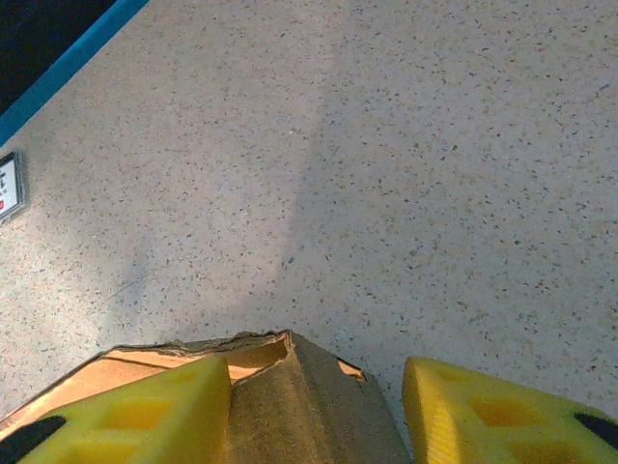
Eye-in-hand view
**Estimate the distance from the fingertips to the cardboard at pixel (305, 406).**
0.010 m

